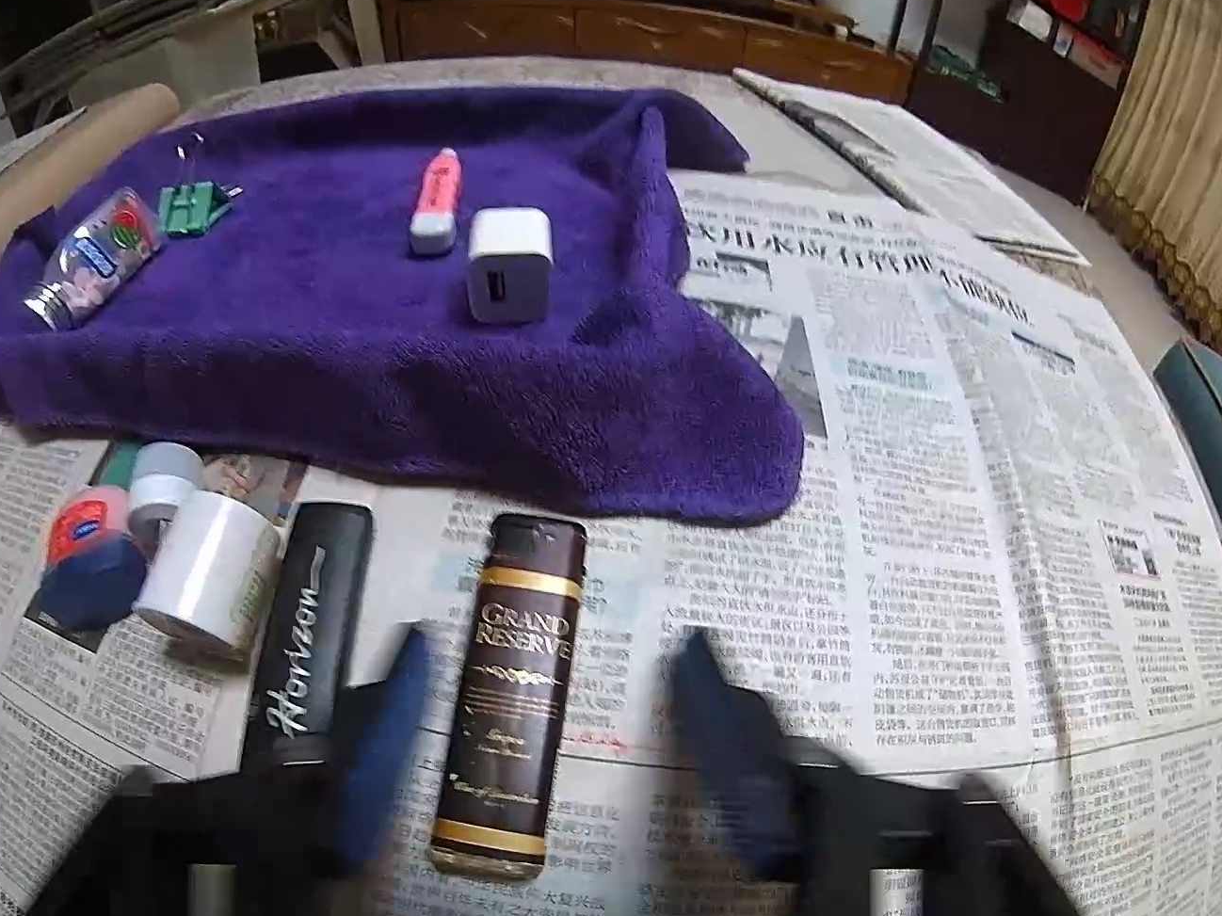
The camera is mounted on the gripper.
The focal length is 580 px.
### Depth of the newspaper at pixel (996, 579) from the viewer?
[1] 10.4 in
[2] 5.2 in
[2]

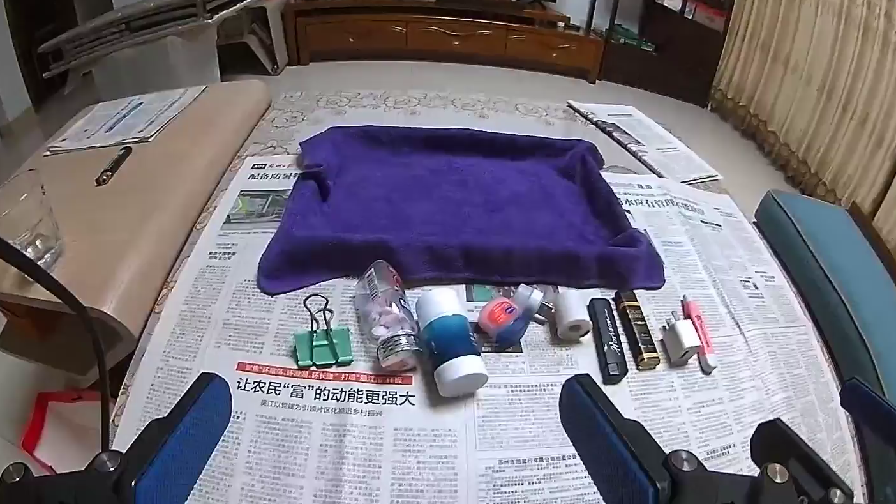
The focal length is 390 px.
### Depth of the bottle at pixel (447, 338) from the viewer?
[1] 10.3 in
[2] 18.5 in
[1]

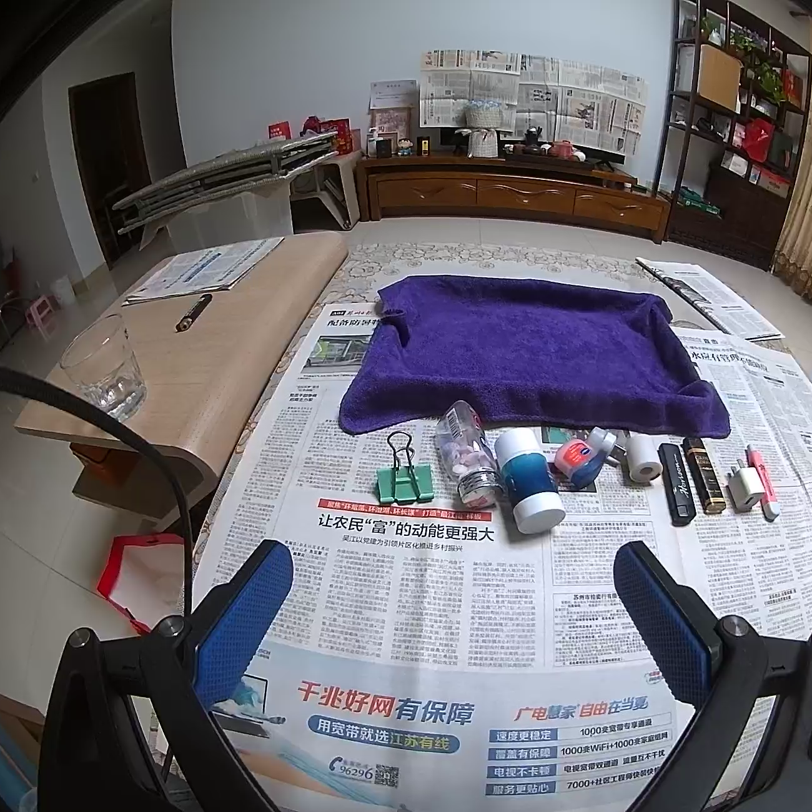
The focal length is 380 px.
### Depth of the green binder clip from the viewer?
[1] 17.5 in
[2] 27.2 in
[3] 42.3 in
[4] 11.2 in
[4]

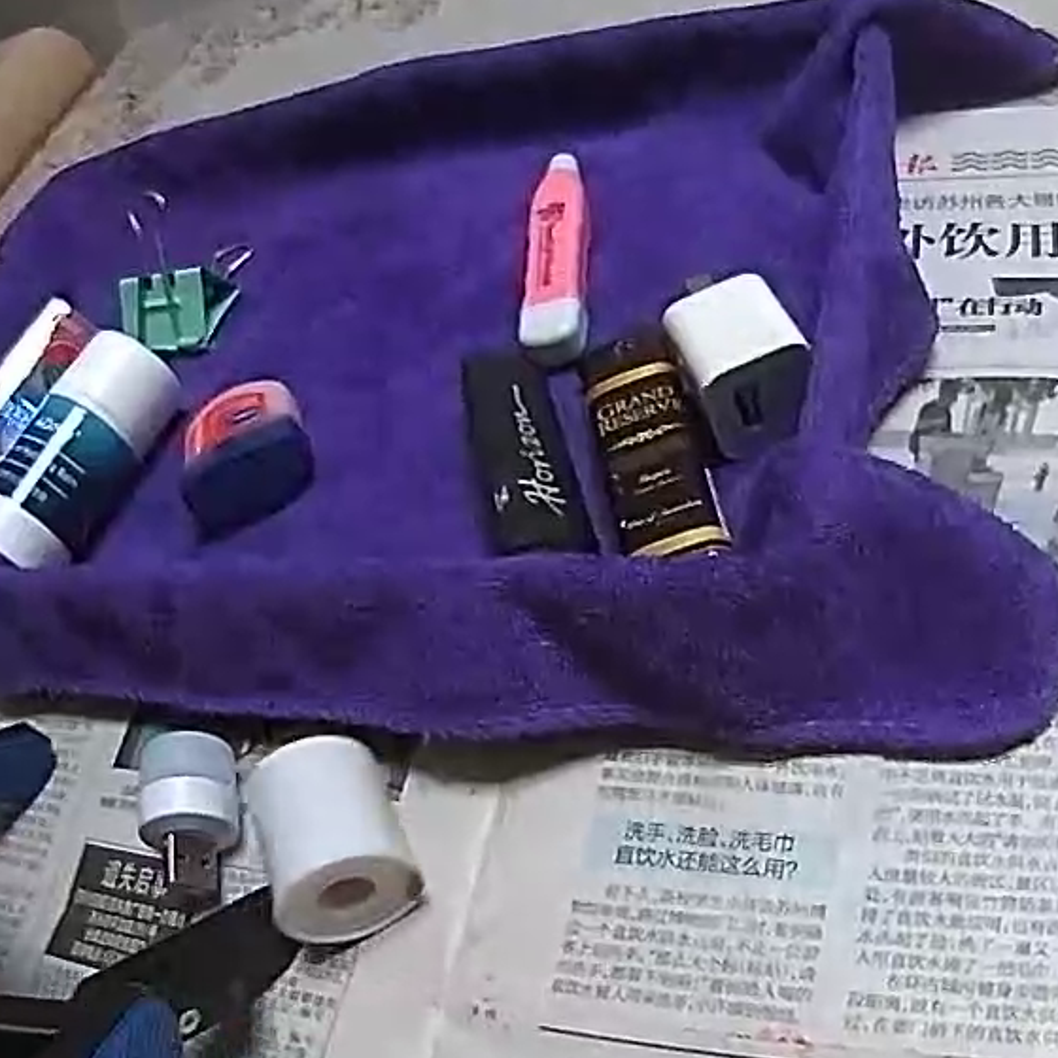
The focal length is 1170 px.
### Depth of the purple towel from the viewer?
[1] 8.1 in
[2] 15.5 in
[1]

